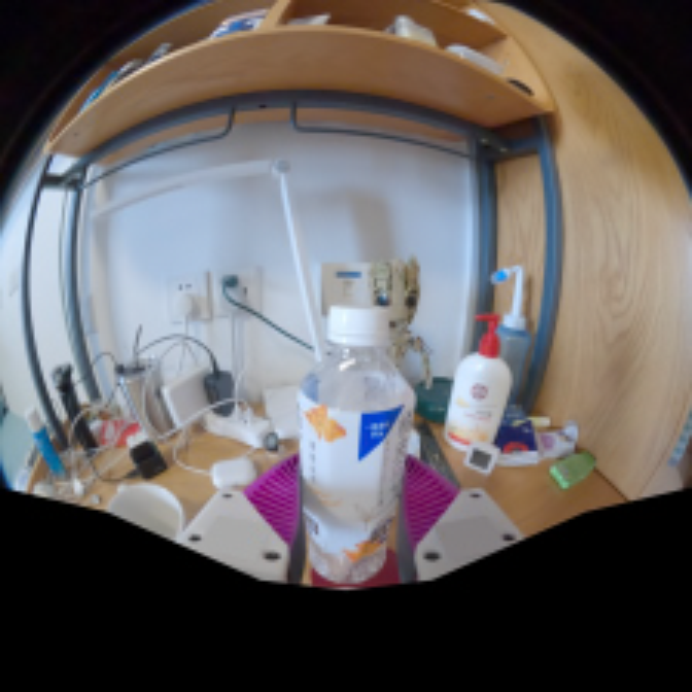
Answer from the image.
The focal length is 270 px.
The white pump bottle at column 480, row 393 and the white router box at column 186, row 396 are 40.0cm apart.
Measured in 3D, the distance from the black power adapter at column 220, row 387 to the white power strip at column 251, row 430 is 7.8cm.
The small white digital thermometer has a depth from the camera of 29.2cm.
